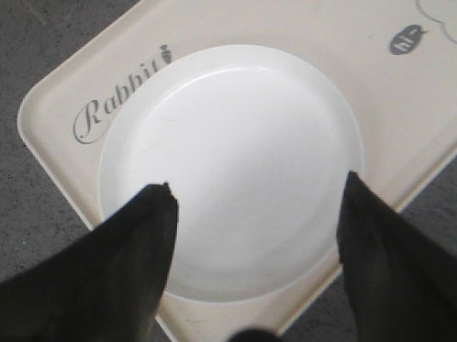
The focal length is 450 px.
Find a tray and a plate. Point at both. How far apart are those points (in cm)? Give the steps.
Tray: at (420, 12), depth ≈ 35.6 cm
Plate: at (251, 136), depth ≈ 32.8 cm
Gap in the image plane ≈ 16.4 cm
Depth gap = 35.6 − 32.8 = 2.8 cm
Total distance = √(gap in the image plane² + depth gap²) = √(16.4² + 2.8²) = 16.6 cm
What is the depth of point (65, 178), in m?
0.334
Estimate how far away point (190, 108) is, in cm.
34.3
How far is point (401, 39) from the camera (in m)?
0.348
